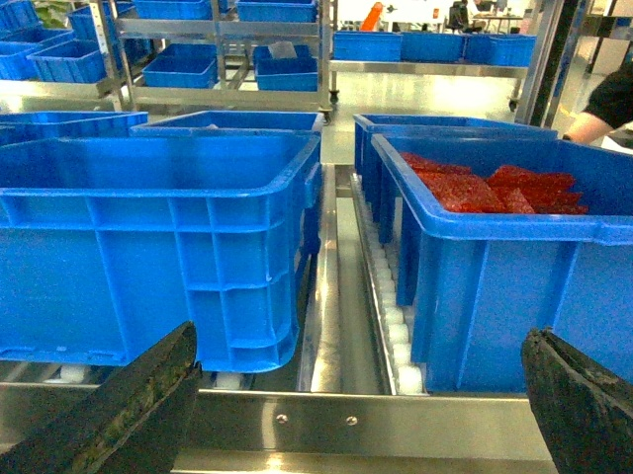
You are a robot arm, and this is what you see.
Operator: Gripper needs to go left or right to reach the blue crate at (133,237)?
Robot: Left
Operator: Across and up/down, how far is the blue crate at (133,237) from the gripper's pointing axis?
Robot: Left by 156 mm / down by 76 mm
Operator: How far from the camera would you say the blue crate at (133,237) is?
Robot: Approx. 300 mm
